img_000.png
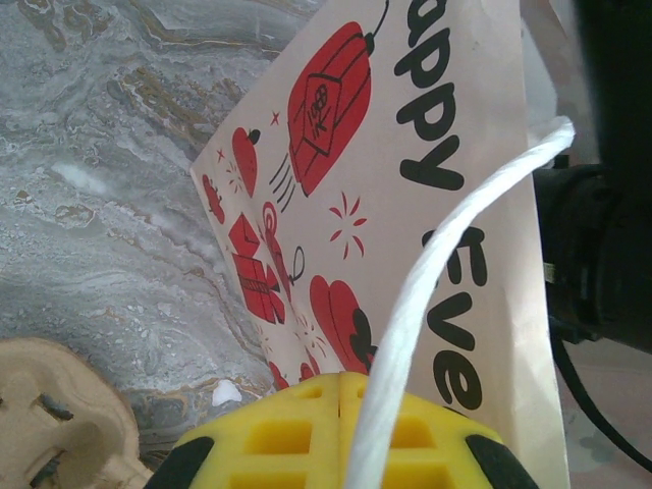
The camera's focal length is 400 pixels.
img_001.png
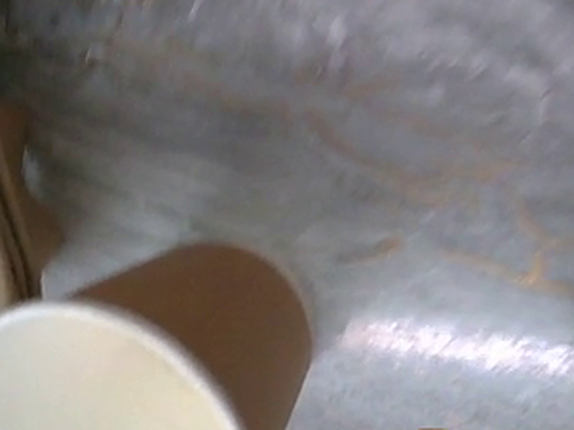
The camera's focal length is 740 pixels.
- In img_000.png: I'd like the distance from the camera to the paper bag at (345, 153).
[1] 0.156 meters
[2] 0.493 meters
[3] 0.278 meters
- 1
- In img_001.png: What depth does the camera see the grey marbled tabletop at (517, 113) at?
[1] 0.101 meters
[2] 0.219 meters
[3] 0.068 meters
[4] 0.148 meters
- 2
